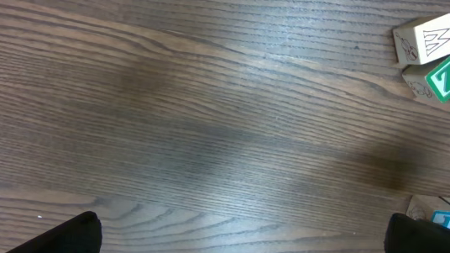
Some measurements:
In gripper coordinates, the offset from the fingertips to the whitish marked block at (424, 38) is 14.2 cm right, 4.5 cm up and 14.6 cm forward.
